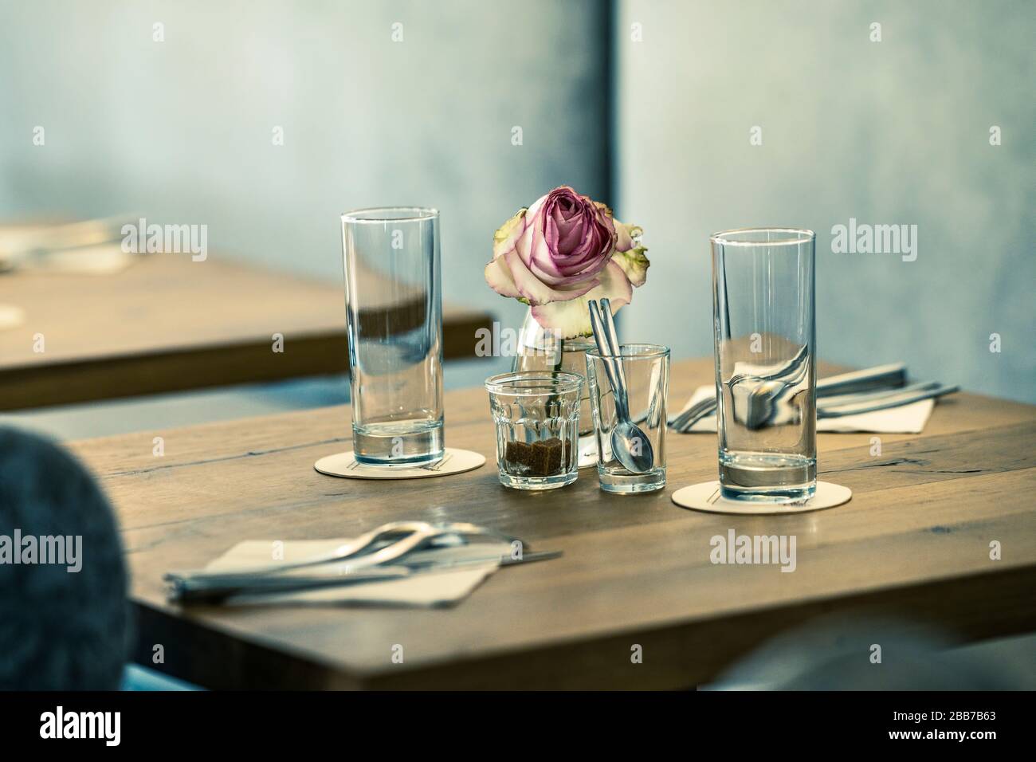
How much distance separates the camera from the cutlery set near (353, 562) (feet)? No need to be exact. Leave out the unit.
4
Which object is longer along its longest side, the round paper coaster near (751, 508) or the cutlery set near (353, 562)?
cutlery set
